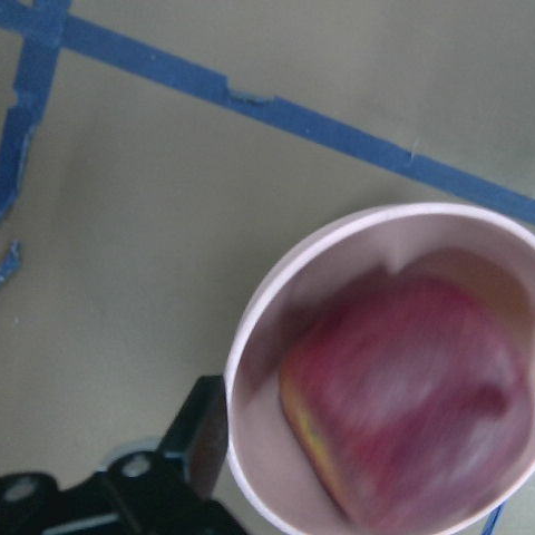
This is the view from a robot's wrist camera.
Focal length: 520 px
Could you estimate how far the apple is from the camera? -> Around 158 mm
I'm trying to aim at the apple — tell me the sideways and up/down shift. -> 8 mm right / 4 mm down
